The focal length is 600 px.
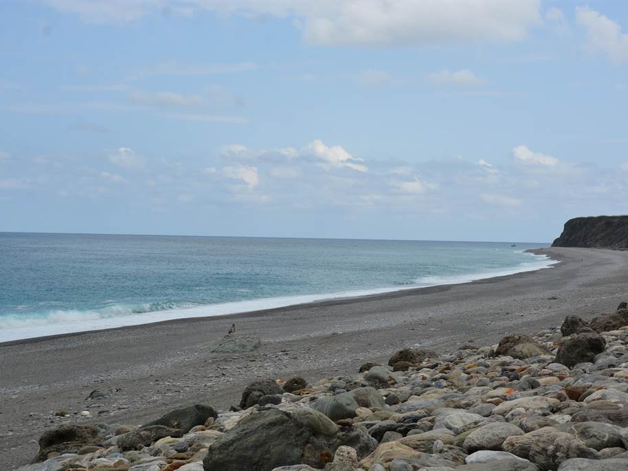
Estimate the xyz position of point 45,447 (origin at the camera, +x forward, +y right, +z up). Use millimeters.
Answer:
(8103, -3567, -2827)

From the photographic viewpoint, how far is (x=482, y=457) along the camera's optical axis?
4665 millimetres

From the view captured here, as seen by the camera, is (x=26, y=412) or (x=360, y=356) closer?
(x=26, y=412)

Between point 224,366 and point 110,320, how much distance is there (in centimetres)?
1383

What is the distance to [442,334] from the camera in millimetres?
17997

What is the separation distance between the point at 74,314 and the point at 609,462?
28.3 metres

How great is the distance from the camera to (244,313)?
27.0 metres

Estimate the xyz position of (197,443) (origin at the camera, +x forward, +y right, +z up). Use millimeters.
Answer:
(6915, -1328, -2376)

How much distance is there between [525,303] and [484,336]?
8.94m

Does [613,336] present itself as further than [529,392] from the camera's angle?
Yes

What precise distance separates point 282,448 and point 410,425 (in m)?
1.38

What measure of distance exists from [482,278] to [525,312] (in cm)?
2417

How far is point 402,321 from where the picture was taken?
21385 mm

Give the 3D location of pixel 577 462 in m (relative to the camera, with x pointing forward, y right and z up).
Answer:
(4.20, 1.85, -1.59)

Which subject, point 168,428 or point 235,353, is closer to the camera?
point 168,428

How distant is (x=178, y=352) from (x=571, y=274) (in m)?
31.9

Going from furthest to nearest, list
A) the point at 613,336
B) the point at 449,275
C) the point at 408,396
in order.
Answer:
the point at 449,275, the point at 613,336, the point at 408,396

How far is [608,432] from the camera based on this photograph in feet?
15.5

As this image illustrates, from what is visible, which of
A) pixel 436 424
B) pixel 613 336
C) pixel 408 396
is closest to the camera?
pixel 436 424

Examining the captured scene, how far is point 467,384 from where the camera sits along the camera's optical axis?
8.97 metres

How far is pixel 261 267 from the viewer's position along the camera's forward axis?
7112 cm

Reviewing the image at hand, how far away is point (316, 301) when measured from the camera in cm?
3206

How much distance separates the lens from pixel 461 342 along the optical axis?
16.1 m
